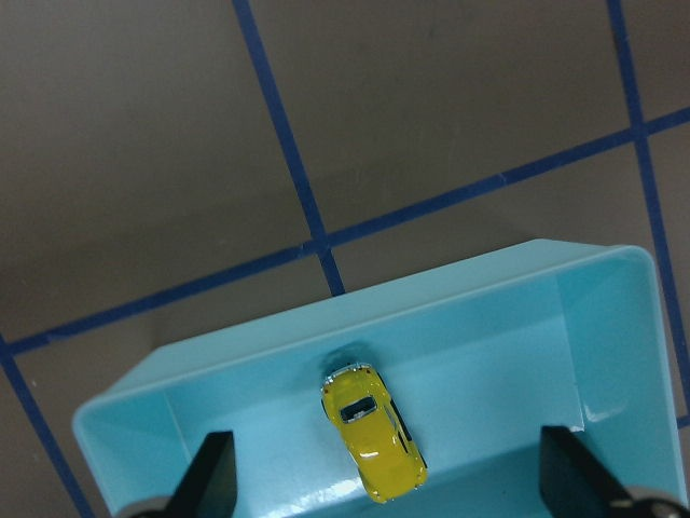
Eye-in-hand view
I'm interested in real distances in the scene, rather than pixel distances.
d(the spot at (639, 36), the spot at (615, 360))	22 centimeters
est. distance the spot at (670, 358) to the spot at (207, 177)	37 centimeters
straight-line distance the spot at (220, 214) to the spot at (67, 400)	18 centimeters
